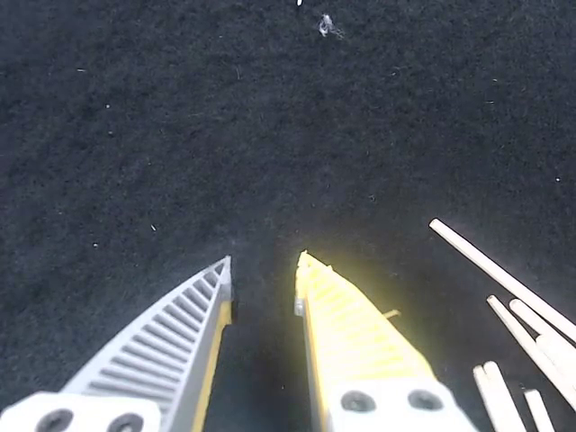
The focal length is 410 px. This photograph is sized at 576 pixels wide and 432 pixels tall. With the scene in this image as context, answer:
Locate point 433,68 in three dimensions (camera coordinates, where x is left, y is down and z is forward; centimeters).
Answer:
(-7.5, -6.8, 19.7)

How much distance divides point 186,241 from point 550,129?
18.1cm

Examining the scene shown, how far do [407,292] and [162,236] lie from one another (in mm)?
104

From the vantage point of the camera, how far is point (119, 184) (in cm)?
16.4

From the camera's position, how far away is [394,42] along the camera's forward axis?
197mm

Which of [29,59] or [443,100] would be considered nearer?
[29,59]

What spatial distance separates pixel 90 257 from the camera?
0.516ft

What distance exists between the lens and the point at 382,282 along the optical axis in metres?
0.17

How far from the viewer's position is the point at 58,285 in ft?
0.51

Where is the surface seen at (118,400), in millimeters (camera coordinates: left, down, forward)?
(27, 32, 69)

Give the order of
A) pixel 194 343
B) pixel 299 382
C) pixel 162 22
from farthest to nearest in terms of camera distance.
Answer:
pixel 162 22 > pixel 299 382 > pixel 194 343

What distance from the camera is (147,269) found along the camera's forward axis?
6.28 inches

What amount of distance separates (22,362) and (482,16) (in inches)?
10.03

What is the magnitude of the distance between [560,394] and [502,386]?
1.10 inches

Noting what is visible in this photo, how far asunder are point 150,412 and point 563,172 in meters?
0.21

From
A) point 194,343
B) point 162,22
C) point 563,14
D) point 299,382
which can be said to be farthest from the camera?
point 563,14

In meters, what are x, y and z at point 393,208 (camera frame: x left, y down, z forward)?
(-0.051, -0.001, 0.180)

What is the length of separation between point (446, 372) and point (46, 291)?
0.525 ft

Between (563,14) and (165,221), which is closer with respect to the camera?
(165,221)

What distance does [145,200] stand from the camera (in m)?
0.17

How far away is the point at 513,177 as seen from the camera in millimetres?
192

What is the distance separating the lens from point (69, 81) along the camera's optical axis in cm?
17.0

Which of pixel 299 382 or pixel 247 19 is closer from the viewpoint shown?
pixel 299 382
